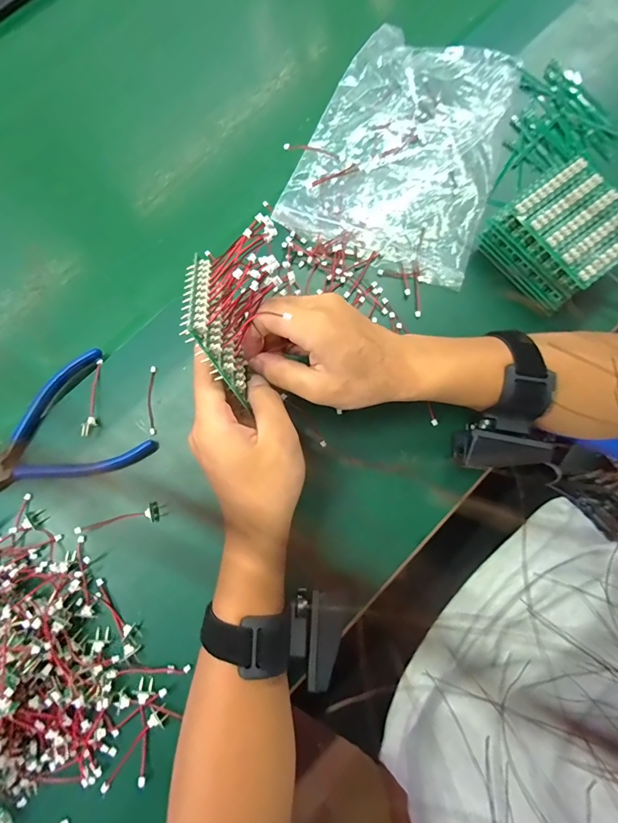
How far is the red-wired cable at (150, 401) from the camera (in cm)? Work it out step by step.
Opposite edges: (151, 366), (152, 437)
Actual span ≈ 5.9 cm
Span in pixels = sqrt((152 - 151)^2 + (437 - 366)^2) = 71 px
Focal length ≈ 410 px
Distance from the camera = focal length * actual span / span in pixels = 410 * 5.9 / 71 = 34.1 cm
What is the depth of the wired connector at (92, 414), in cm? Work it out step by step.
Opposite edges: (103, 360), (86, 437)
Actual span ≈ 6.5 cm
Span in pixels = sqrt((103 - 86)^2 + (437 - 360)^2) = 79 px
Distance from the camera = focal length * actual span / span in pixels = 410 * 6.5 / 79 = 33.7 cm
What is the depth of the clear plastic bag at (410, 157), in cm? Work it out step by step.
Opposite edges: (465, 46), (383, 266)
Actual span ≈ 21.8 cm
Span in pixels = sqrt((465 - 383)^2 + (266 - 46)^2) = 235 px
Distance from the camera = focal length * actual span / span in pixels = 410 * 21.8 / 235 = 38.0 cm
